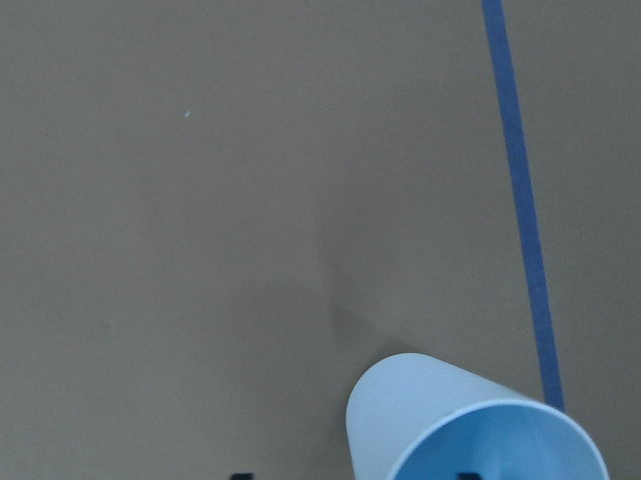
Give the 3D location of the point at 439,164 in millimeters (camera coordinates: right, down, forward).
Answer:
(56, -37, 220)

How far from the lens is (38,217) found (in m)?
0.195

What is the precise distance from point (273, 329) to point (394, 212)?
3.07 inches

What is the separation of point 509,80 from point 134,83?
0.172 meters

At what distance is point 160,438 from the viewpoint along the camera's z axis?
0.208 metres

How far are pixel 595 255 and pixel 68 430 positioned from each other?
10.35 inches

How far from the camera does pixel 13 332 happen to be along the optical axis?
19.6 centimetres

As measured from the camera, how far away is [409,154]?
0.218 metres

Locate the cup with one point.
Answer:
[481,430]

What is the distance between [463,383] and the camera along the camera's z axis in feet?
0.547

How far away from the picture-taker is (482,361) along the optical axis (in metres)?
0.230

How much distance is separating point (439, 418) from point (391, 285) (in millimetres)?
84

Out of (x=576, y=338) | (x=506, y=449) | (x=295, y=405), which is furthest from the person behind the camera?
(x=576, y=338)

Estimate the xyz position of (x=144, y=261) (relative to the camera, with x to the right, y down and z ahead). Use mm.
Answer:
(-77, 8, 203)

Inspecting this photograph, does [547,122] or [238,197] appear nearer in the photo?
[238,197]

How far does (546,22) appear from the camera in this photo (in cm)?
22.4

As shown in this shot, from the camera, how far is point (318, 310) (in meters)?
0.216

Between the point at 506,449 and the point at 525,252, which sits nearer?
the point at 506,449
